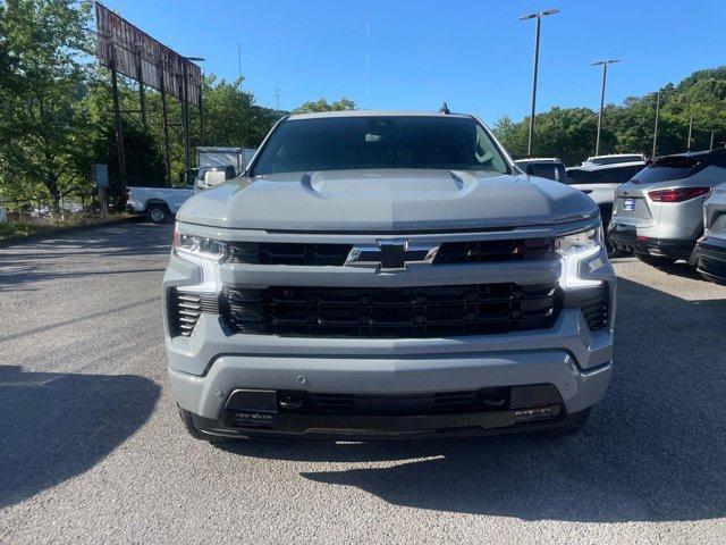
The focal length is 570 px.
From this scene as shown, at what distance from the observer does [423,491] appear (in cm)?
278

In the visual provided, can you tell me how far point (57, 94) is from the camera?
22.1m

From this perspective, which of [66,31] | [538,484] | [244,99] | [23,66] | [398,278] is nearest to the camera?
[398,278]

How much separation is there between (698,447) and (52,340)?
5.33 meters

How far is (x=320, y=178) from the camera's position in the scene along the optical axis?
10.3ft

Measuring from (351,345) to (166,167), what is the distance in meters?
27.2

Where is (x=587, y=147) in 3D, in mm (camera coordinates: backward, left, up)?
(-66938, -26158, 14635)

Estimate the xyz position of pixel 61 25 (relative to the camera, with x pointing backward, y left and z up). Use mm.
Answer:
(-20797, 10925, 8950)

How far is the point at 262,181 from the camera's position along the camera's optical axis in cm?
313

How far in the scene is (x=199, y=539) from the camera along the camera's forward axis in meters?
2.44

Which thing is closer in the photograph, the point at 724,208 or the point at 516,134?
the point at 724,208

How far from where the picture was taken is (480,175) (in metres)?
3.29

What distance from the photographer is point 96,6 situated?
808 inches

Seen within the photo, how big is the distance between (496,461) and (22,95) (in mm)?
18839

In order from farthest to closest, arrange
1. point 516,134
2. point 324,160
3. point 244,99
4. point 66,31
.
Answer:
1. point 516,134
2. point 244,99
3. point 66,31
4. point 324,160

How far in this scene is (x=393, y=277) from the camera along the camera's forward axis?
239cm

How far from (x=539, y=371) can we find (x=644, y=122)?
77658 mm

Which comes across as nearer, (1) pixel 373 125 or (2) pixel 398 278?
(2) pixel 398 278

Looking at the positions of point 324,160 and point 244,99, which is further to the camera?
point 244,99

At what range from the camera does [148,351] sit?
5.02m

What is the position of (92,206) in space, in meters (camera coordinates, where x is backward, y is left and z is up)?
(-23.66, 11.16, 2.74)

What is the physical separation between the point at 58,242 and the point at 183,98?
57.7ft

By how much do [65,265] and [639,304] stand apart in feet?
31.2
